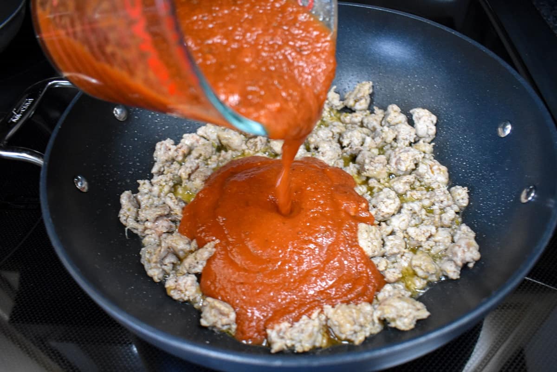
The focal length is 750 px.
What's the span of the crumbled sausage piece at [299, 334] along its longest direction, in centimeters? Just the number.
3.4

